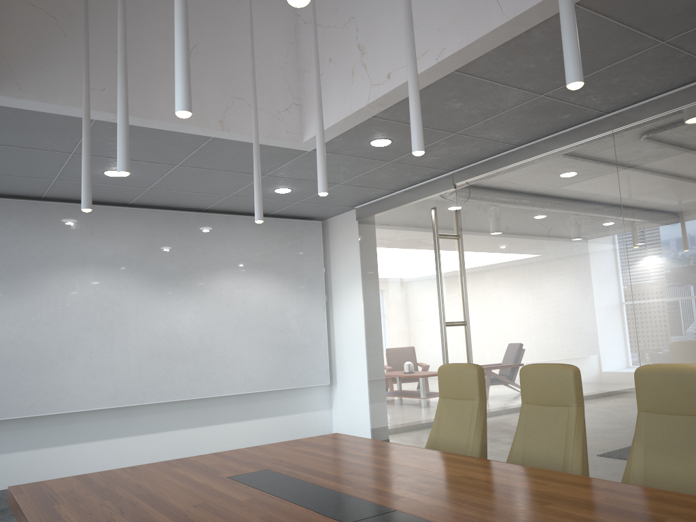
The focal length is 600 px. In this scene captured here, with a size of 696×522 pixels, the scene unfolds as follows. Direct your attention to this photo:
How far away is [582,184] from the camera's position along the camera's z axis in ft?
18.6

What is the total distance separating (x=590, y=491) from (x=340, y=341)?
21.1ft

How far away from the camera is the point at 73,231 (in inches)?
285

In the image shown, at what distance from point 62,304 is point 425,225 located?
4.43 m

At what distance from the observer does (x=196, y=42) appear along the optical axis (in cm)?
521

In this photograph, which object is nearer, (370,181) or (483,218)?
(483,218)

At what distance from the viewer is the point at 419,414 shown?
7.47 meters

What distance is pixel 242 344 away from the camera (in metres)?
8.27

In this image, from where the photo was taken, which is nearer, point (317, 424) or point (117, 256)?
point (117, 256)

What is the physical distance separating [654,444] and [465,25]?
2.77 m

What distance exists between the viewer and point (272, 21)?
5683mm

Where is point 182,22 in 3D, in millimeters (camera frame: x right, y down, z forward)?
(-719, -1038, 2618)

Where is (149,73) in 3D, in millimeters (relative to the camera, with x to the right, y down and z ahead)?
(-1626, -1537, 4930)

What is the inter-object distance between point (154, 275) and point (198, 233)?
2.75ft

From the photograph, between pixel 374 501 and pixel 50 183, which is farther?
pixel 50 183

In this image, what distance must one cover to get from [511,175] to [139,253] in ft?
15.2

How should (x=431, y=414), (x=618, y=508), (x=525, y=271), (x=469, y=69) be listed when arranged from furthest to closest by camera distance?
(x=431, y=414) > (x=525, y=271) > (x=469, y=69) > (x=618, y=508)

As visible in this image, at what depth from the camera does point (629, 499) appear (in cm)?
255

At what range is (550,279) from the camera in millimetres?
5938

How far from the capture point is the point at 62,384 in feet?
22.8

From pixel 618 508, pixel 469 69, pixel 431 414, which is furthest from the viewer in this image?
pixel 431 414

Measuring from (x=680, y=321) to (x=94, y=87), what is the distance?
197 inches

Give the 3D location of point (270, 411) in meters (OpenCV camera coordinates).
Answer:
(-1.10, 2.15, 8.60)
